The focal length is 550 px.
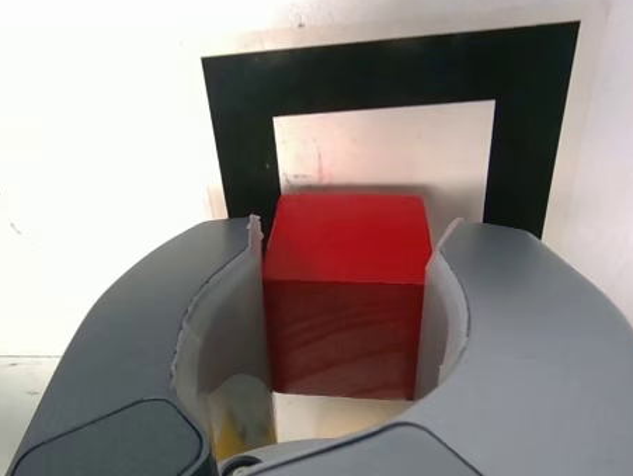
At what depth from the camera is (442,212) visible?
174 mm

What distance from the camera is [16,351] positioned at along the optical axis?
213 mm

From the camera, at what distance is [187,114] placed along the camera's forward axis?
161 millimetres

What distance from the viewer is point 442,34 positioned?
0.148 m

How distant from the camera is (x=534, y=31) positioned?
0.484 feet

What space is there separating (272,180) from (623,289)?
0.119m

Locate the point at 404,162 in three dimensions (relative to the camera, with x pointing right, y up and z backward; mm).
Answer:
(26, 22, -166)

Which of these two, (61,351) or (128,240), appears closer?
(128,240)

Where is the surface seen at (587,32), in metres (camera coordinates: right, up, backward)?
(0.067, 0.051, -0.148)

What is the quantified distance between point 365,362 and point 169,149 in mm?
89

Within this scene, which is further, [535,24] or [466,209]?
[466,209]

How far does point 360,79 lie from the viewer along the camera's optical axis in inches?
6.09

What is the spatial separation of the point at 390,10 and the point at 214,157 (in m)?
0.064

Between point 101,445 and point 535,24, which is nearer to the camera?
point 101,445

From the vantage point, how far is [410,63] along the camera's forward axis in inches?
6.00

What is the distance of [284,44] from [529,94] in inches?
2.66

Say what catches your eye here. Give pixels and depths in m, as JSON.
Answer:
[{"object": "red cube", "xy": [350, 305], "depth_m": 0.122}]

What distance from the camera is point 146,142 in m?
0.166
